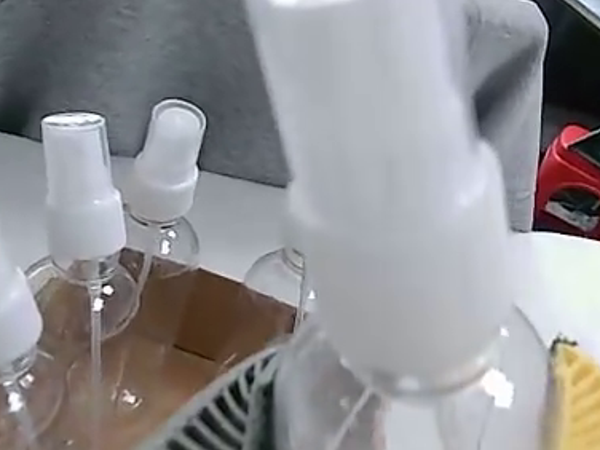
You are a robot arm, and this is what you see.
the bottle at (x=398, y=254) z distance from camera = 82 mm
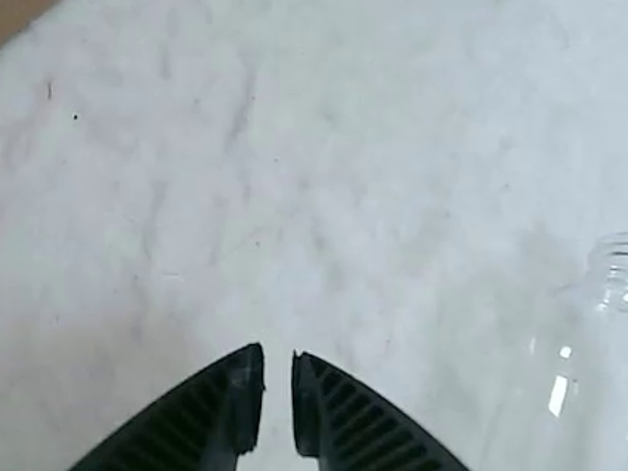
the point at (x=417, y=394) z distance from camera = 190 mm
